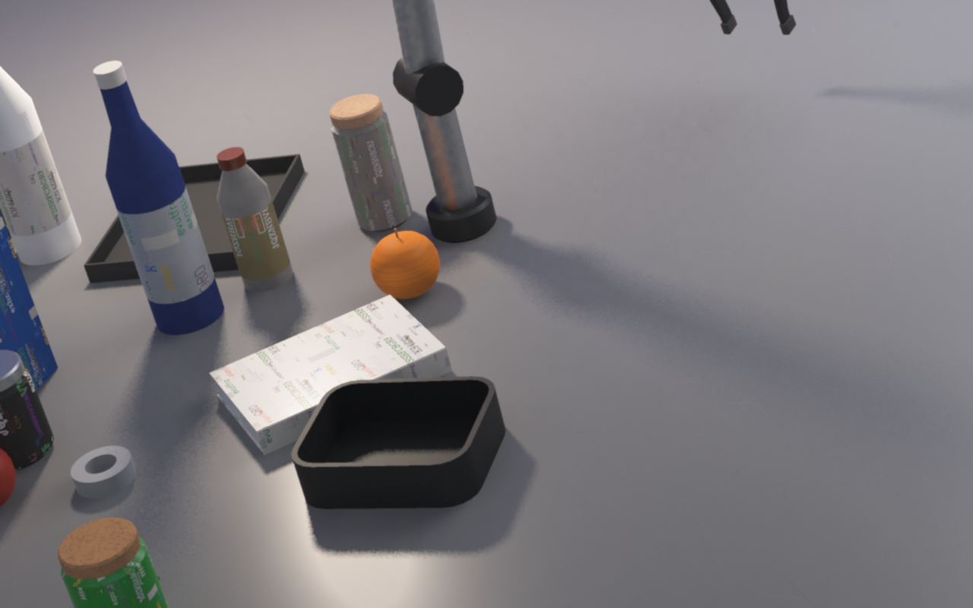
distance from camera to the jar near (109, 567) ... 1.8 m.
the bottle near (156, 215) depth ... 2.2 m.
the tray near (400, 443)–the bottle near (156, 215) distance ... 0.4 m.
